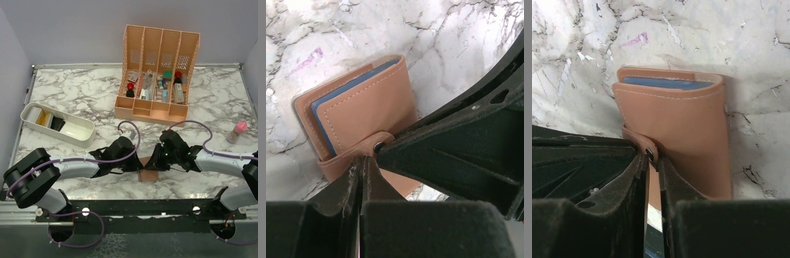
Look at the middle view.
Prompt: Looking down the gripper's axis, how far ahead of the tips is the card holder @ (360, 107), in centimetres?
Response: 2.1 centimetres forward.

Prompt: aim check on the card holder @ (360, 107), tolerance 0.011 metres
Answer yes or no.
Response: No

